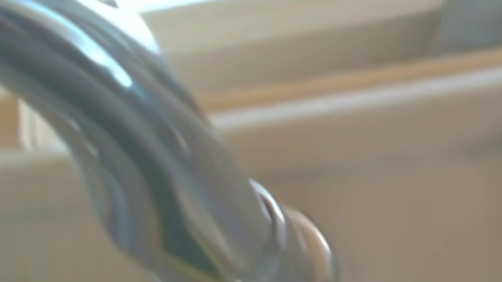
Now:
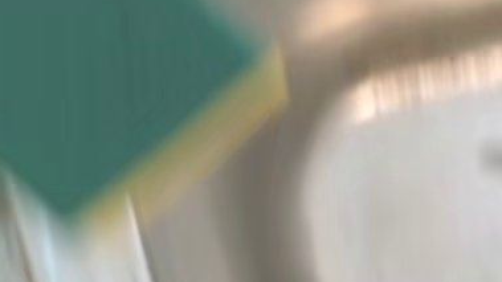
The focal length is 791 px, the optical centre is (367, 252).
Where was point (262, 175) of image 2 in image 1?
out of view
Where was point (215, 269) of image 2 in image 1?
out of view
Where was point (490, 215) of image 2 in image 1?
out of view
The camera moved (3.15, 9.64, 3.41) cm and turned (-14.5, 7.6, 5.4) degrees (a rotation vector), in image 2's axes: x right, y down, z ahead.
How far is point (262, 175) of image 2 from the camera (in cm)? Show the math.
Same point in image 1: out of view, so can't triangulate
Depth by eye ≈ 37.9 cm
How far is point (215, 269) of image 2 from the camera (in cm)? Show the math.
Same point in image 1: out of view, so can't triangulate
Depth by eye ≈ 38.1 cm
